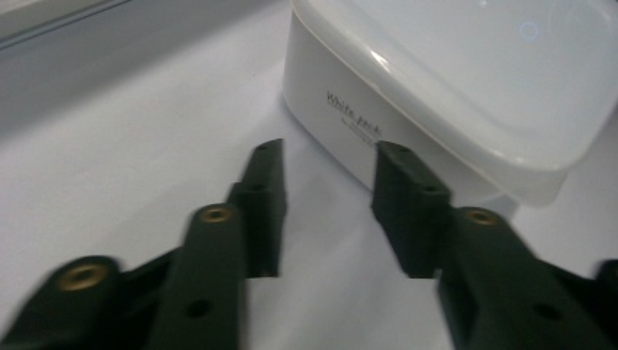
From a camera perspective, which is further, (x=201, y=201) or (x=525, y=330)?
(x=201, y=201)

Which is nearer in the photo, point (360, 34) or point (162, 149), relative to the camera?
point (360, 34)

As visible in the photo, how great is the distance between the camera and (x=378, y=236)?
0.449 feet

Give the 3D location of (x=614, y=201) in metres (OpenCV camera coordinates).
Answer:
(0.168, 0.015, 0.173)

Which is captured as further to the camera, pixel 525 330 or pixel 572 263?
pixel 572 263

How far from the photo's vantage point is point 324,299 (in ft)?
0.40

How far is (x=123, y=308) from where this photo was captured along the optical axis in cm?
6.1

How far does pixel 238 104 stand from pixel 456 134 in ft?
0.34

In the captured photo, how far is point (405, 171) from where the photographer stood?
0.09 meters

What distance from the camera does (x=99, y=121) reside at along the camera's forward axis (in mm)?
136

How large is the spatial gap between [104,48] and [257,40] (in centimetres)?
7.6

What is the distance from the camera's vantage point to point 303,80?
0.13 meters

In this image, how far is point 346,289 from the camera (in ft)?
0.41

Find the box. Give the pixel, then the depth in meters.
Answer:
(451, 94), 0.091 meters

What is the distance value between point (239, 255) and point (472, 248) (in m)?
0.05

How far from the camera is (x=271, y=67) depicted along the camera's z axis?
0.17 meters

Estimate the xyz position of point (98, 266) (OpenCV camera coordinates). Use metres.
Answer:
(-0.041, 0.018, 0.062)

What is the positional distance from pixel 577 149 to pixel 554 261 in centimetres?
8.2
